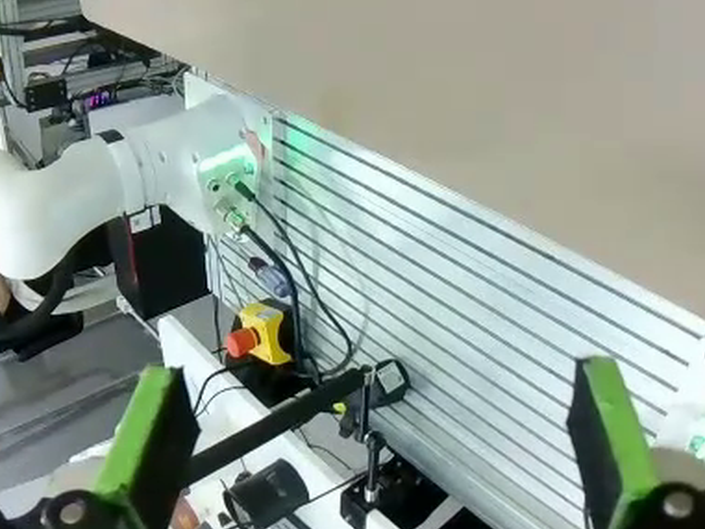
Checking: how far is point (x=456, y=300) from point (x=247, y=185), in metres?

About 0.348 metres.

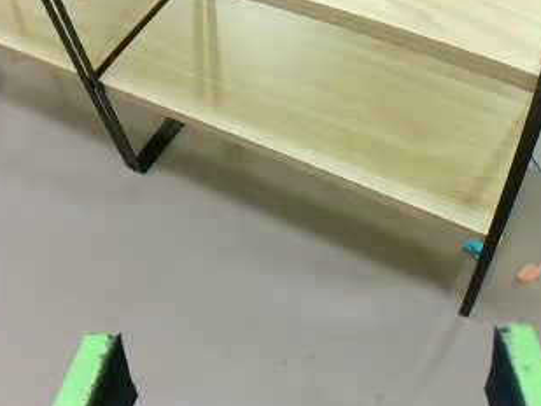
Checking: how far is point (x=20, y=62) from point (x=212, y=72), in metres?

About 0.427 metres.

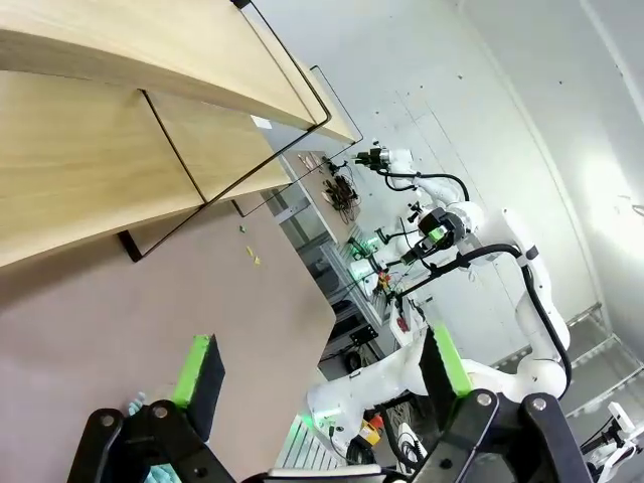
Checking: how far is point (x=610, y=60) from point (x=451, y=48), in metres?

About 1.987 metres.

